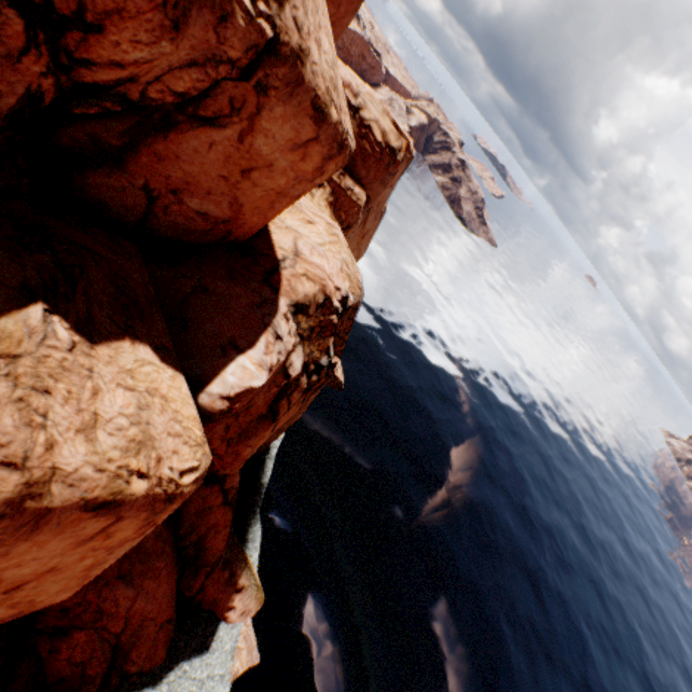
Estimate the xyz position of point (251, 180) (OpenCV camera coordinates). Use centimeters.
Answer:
(-398, -697, 1968)

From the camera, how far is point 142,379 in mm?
14846

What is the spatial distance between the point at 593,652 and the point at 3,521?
70196 millimetres

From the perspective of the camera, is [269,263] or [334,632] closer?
[269,263]

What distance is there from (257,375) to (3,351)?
10.5m

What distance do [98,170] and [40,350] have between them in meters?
8.44

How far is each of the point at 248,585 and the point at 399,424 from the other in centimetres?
2793

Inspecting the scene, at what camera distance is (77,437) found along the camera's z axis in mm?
12404

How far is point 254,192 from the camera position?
20296 mm

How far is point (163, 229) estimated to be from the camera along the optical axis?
20195mm

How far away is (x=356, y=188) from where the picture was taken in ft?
126

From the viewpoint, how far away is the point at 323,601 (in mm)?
34351

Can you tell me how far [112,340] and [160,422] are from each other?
3.05 metres

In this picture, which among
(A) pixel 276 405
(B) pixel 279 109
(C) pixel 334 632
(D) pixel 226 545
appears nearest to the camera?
(B) pixel 279 109

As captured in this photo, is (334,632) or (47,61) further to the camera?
(334,632)

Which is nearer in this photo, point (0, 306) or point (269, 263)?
point (0, 306)

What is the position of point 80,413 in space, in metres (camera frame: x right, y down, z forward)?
(-7.09, 1.80, 12.58)

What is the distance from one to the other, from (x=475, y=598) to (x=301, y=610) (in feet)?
75.2

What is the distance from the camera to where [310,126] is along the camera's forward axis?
1907cm

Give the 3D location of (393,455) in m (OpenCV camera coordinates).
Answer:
(4.96, 11.46, 50.12)

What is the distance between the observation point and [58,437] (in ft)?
38.9

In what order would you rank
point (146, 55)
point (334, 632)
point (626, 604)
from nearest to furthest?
point (146, 55)
point (334, 632)
point (626, 604)

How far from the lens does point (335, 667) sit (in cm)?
3231
